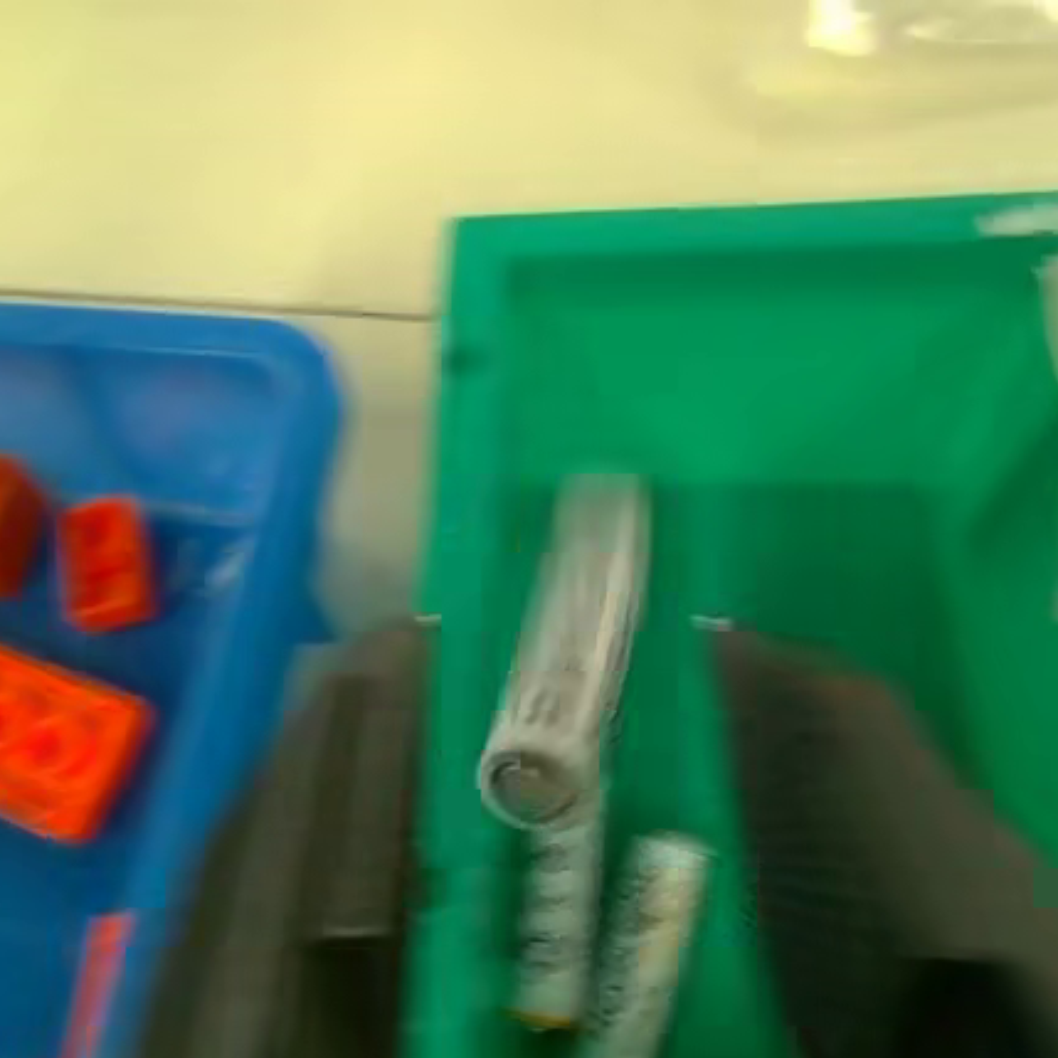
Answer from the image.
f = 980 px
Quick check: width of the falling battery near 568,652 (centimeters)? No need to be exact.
2 cm

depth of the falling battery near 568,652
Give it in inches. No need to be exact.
7 in

